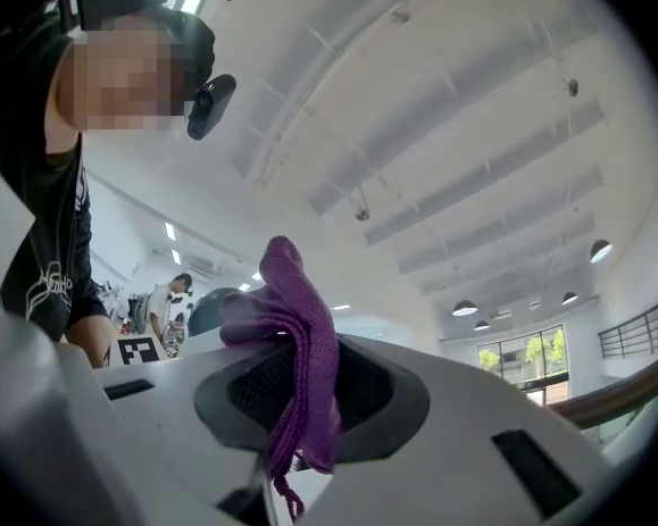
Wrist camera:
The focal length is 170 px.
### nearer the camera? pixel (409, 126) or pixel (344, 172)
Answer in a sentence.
Out of pixel (409, 126) and pixel (344, 172), closest to the camera is pixel (409, 126).

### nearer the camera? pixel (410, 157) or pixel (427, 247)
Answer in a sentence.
Out of pixel (410, 157) and pixel (427, 247), closest to the camera is pixel (410, 157).

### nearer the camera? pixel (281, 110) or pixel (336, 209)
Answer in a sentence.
Out of pixel (281, 110) and pixel (336, 209), closest to the camera is pixel (281, 110).

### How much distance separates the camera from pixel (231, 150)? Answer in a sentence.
In this image, the depth of pixel (231, 150) is roughly 2.16 m.

